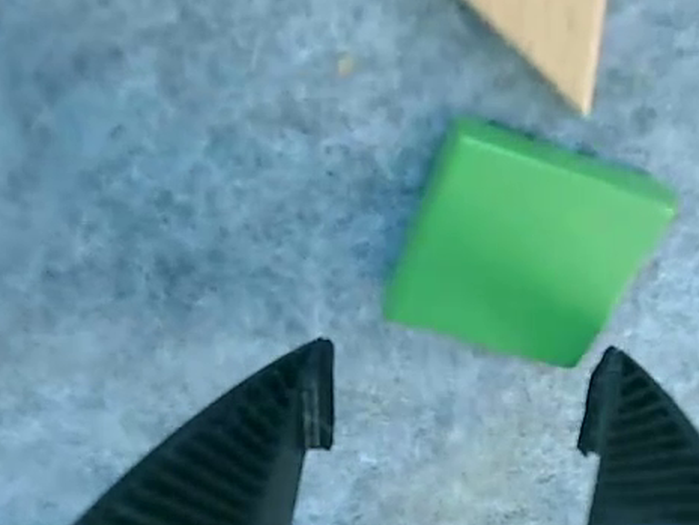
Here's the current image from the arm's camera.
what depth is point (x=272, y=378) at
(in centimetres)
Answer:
11.1 cm
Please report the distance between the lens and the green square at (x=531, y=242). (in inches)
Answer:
4.0 in
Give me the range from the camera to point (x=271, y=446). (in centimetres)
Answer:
9.9 cm
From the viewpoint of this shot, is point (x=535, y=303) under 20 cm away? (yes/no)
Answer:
yes
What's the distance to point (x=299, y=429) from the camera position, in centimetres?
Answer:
11.0 cm
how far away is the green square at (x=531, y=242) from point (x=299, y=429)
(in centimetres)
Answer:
4.7 cm
